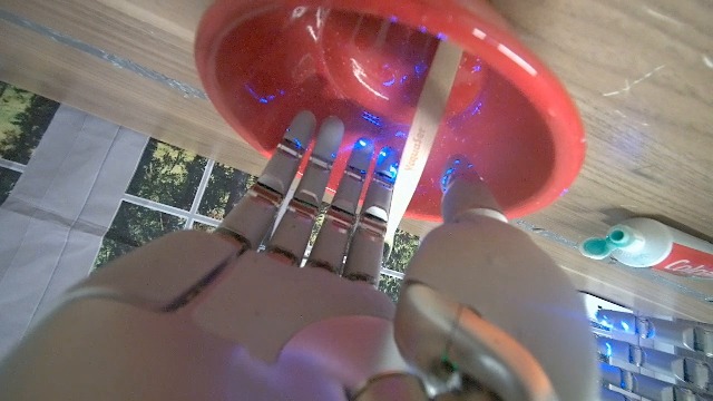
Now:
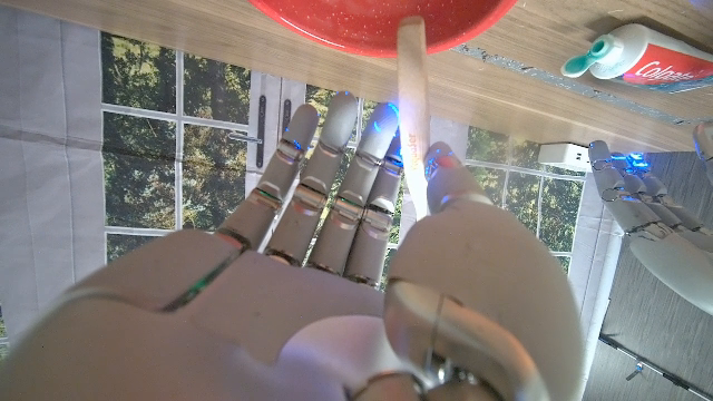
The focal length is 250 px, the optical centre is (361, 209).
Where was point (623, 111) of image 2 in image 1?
[644, 279]
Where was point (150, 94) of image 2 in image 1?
[173, 191]
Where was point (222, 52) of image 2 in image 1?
[248, 167]
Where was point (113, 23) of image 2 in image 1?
[161, 134]
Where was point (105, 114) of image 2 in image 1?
[123, 203]
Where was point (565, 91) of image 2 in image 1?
[578, 253]
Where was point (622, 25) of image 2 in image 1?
[637, 216]
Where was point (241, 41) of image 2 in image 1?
[266, 163]
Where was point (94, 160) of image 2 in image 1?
[92, 245]
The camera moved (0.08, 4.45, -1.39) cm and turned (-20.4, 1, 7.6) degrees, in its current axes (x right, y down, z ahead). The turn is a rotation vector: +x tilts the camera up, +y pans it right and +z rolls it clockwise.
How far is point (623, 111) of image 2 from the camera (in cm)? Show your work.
In image 1: (644, 279)
Lens distortion: small, but non-square pixels can throw off triangulation
Depth ≈ 36.9 cm
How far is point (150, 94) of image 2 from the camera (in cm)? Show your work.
In image 1: (173, 191)
Lens distortion: small, but non-square pixels can throw off triangulation
Depth ≈ 43.8 cm
